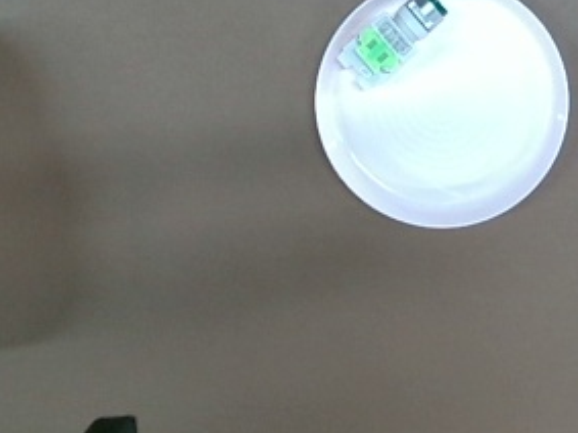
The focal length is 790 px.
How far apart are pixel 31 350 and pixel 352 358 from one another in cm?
26.0

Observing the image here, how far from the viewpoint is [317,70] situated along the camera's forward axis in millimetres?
590

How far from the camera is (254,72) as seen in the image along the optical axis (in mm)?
600

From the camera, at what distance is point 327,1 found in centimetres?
57.6

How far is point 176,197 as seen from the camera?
635 millimetres

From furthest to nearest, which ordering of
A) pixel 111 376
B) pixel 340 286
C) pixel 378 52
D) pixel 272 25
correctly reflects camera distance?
pixel 111 376
pixel 340 286
pixel 272 25
pixel 378 52

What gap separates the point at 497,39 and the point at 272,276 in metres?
0.25

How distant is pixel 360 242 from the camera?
614mm

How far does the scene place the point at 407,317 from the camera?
0.62m

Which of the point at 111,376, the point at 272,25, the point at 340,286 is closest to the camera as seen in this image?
the point at 272,25

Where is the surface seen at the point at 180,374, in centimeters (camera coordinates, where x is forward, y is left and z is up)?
(67.0, 8.3, -12.5)

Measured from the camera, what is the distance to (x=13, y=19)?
627 mm

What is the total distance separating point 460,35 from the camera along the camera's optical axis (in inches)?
22.03

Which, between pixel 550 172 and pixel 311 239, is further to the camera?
pixel 311 239

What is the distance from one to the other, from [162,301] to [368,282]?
0.17m

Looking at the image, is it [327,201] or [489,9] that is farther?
[327,201]

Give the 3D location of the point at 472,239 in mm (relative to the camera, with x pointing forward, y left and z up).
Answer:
(596, -140, -18)

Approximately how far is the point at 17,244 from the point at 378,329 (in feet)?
0.96

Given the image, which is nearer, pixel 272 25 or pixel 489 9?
pixel 489 9

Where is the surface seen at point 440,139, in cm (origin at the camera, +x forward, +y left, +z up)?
(58.1, -11.3, 5.7)

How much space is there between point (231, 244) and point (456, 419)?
226mm

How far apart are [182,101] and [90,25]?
0.09 metres

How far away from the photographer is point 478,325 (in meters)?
0.61
